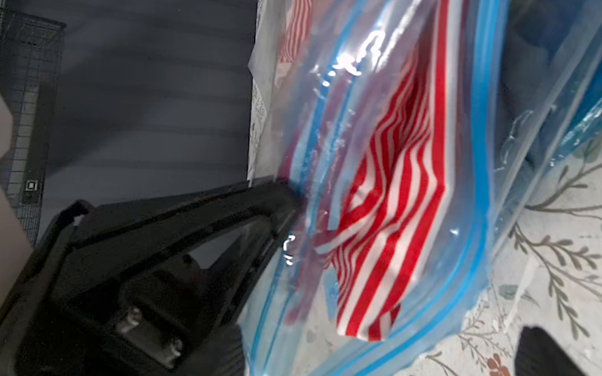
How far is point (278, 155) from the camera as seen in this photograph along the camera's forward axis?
175 millimetres

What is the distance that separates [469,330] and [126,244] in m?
0.173

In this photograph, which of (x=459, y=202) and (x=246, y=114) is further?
(x=246, y=114)

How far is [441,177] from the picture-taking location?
129mm

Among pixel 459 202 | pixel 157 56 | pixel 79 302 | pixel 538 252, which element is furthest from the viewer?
pixel 157 56

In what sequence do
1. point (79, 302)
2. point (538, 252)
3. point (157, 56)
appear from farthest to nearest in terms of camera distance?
point (157, 56), point (538, 252), point (79, 302)

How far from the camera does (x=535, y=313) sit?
0.188 m

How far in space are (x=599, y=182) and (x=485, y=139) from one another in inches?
2.91

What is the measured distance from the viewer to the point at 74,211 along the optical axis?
21.4 cm

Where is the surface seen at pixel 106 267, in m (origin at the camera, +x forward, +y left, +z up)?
(0.160, 0.061, -0.022)

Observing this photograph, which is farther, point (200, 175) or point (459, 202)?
point (200, 175)

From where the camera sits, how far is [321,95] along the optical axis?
0.480ft

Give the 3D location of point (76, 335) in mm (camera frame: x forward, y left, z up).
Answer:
(156, 67, -40)

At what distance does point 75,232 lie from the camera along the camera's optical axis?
0.583ft

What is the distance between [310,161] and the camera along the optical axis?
15.9 cm

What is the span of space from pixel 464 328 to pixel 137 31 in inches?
27.36

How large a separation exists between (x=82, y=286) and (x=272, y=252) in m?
0.061

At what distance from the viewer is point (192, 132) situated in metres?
0.772

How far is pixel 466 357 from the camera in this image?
23.3cm

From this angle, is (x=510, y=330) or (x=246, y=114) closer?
(x=510, y=330)

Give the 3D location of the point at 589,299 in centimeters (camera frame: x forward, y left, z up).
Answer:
(16.2, -11.8, -4.3)

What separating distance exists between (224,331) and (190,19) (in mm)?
748

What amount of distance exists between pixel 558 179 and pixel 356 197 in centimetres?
9.6
